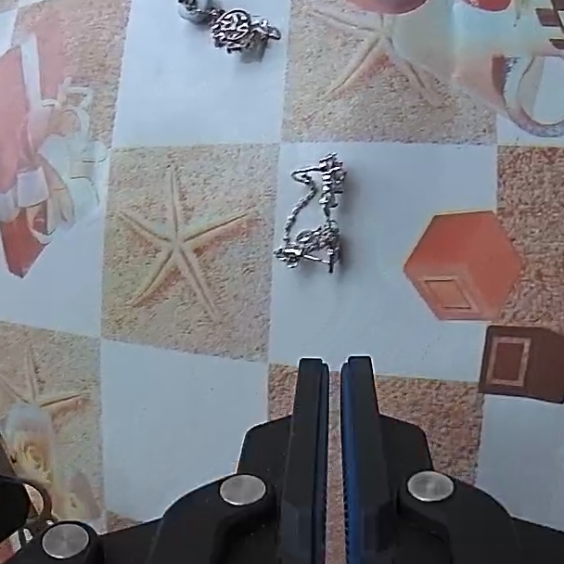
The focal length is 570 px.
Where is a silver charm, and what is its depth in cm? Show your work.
Location: (320, 242)
Edge pixels: (306, 260), (324, 157)
Size in the image = sqrt((324 - 306)**2 + (260 - 157)**2) = 105 px
Physical size ~ 3.1 cm
Distance from the camera = focal length * physical size / size in the image = 570 * 3.1 / 105 = 16.8 cm
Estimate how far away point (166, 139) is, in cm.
18.3
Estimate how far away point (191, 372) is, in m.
0.175
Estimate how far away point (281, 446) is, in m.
0.094
